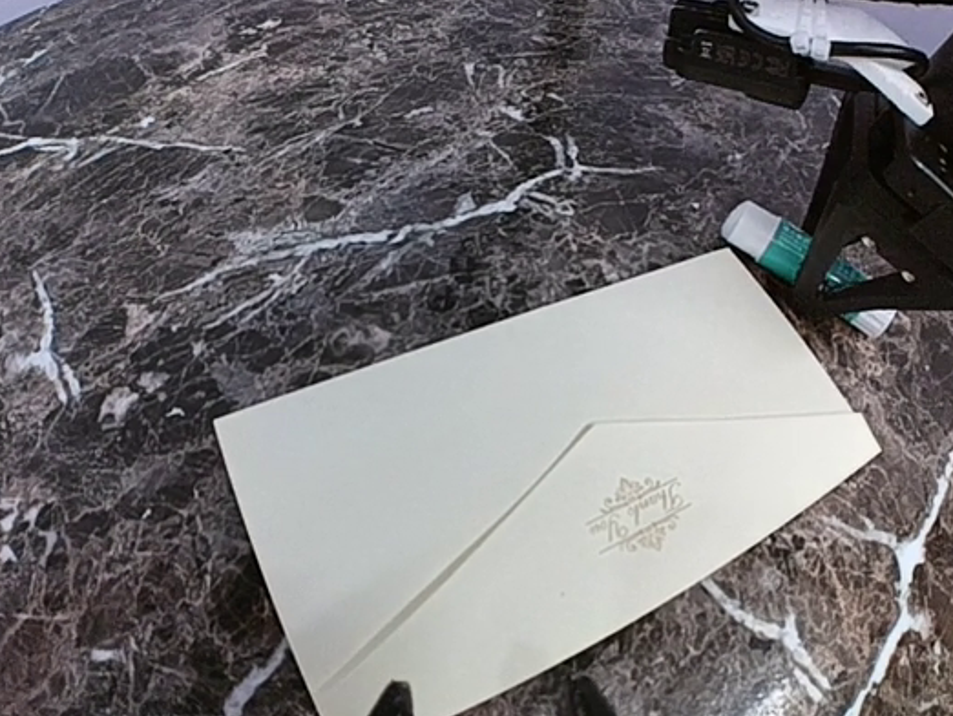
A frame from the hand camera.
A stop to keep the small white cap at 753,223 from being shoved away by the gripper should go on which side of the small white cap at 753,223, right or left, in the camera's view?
Right
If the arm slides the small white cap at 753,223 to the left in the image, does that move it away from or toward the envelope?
Toward
